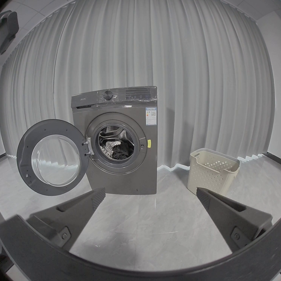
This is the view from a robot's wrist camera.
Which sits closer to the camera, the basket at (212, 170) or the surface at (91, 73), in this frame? The basket at (212, 170) is in front.
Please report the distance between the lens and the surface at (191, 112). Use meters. Estimated at 0.942 meters.
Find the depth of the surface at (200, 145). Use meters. The surface at (200, 145) sits about 1.041 meters away.
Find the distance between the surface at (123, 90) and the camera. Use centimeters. It's 54.9 centimeters away.
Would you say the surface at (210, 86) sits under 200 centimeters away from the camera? Yes
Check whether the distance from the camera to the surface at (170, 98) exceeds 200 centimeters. No
